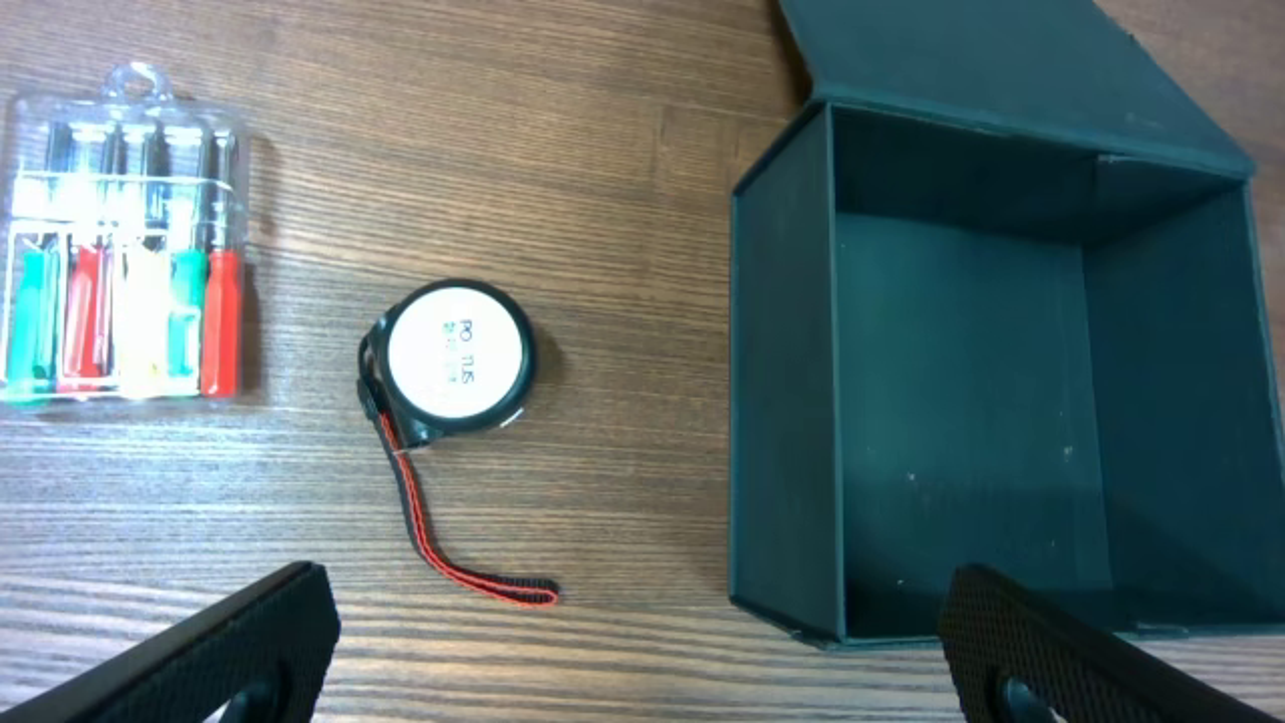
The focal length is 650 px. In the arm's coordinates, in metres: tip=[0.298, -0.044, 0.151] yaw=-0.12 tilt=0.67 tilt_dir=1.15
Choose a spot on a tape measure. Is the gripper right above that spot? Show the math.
Tape measure: at (448, 344)
Going straight down, the gripper lands at: (544, 523)
Offset right in the picture ≈ -0.038 m
Offset up in the picture ≈ 0.062 m
Picture right, in the arm's axes = (cos(yaw), sin(yaw)) = (cos(-0.12), sin(-0.12)) = (0.993, -0.120)
Picture up, in the arm's axes = (-sin(yaw), cos(yaw)) = (0.120, 0.993)
Move = offset right × picture right + offset up × picture up = -0.038 × (0.993, -0.120) + 0.062 × (0.120, 0.993) = (-0.030, 0.066) m
New position = tip + move = (0.298, -0.044) + (-0.030, 0.066) = (0.268, 0.022) m
Length of the move = √((-0.030)² + 0.066²) = 0.072 m
Lined up (within 0.02 m)? 0.072 ≥ 0.02, so no
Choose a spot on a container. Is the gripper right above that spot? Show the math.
Container: at (127, 157)
Going straight down, the gripper lands at: (544, 523)
Offset right in the picture ≈ -0.154 m
Offset up in the picture ≈ 0.128 m
Picture right, in the arm's axes = (cos(yaw), sin(yaw)) = (cos(-0.12), sin(-0.12)) = (0.993, -0.120)
Picture up, in the arm's axes = (-sin(yaw), cos(yaw)) = (0.120, 0.993)
Move = offset right × picture right + offset up × picture up = -0.154 × (0.993, -0.120) + 0.128 × (0.120, 0.993) = (-0.138, 0.146) m
New position = tip + move = (0.298, -0.044) + (-0.138, 0.146) = (0.160, 0.102) m
Length of the move = √((-0.138)² + 0.146²) = 0.201 m
Lined up (within 0.02 m)? 0.201 ≥ 0.02, so no
